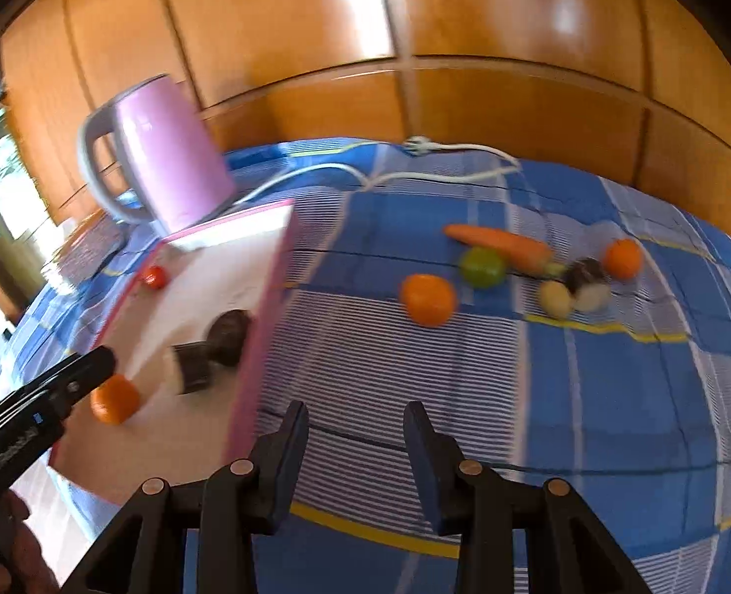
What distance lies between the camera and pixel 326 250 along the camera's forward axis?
0.926 feet

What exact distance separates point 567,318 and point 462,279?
0.090m

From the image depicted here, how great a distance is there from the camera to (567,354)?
16.8 centimetres

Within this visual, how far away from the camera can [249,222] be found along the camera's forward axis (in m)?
0.312

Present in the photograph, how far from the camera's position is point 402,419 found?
6.14 inches

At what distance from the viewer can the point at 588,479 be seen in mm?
106

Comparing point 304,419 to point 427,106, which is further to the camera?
point 427,106

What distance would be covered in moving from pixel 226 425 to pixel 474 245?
23.8 centimetres

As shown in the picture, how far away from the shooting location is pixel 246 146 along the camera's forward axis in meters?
0.504

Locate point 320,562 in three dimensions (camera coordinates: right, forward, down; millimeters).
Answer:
(-20, 103, 124)

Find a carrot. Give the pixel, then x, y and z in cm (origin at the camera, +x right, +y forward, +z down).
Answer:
(500, 242), at (11.2, 23.4, -4.7)

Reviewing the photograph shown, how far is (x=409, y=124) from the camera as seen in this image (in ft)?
1.382

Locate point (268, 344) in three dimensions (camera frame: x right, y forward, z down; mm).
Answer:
(-65, 195, 31)

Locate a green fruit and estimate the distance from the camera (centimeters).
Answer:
[483, 267], 21.0 centimeters

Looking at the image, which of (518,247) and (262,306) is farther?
(518,247)

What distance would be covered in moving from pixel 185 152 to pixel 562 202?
473 mm

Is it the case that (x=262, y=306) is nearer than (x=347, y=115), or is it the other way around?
(x=262, y=306)

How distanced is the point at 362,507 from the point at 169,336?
213 mm

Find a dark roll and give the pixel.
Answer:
(588, 282)

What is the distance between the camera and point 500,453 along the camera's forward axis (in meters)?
0.132
